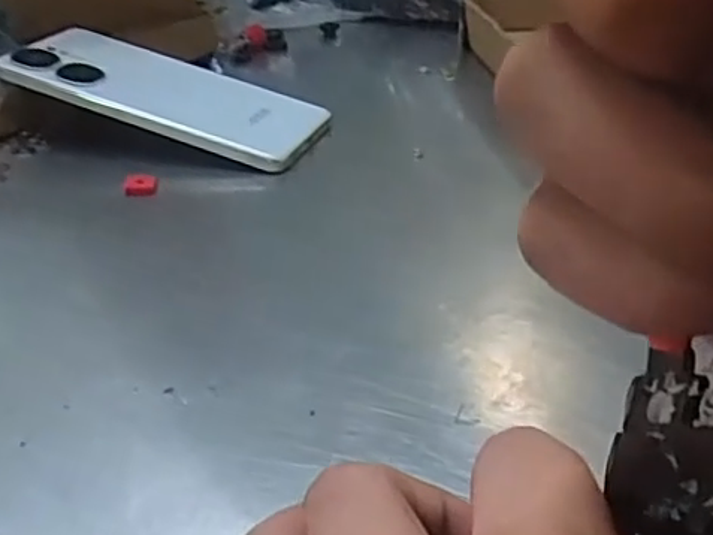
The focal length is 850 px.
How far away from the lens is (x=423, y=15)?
2.135ft

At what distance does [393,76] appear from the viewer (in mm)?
659

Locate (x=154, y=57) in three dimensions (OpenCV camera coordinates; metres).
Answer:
(-0.113, -0.118, 0.480)

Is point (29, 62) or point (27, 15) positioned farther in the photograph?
point (27, 15)

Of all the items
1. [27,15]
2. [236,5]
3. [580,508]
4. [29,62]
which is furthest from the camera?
[236,5]

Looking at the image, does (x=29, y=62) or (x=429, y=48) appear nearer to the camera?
(x=29, y=62)

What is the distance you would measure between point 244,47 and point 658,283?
50.5 centimetres

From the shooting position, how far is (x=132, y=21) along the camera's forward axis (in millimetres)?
552

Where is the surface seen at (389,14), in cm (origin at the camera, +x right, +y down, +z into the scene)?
(2.5, -19.5, 65.6)

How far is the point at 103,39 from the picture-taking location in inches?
19.14

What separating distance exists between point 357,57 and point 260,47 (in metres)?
0.09

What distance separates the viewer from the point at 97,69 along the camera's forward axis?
44.9 centimetres

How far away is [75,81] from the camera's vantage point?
17.04 inches

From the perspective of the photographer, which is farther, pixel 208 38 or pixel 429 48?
pixel 429 48

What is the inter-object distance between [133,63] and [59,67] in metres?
0.04

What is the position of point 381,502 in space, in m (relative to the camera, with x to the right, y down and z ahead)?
(0.005, 0.046, 0.167)

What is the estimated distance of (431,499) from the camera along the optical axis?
196 mm

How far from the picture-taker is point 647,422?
5.80 inches

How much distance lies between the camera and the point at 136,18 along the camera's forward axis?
21.72 inches

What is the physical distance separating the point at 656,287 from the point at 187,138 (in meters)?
0.33

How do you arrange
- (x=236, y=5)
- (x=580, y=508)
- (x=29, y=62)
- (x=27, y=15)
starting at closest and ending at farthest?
(x=580, y=508)
(x=29, y=62)
(x=27, y=15)
(x=236, y=5)

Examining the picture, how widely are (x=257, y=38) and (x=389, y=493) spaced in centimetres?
47.5

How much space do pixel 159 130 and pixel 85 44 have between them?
0.09 meters
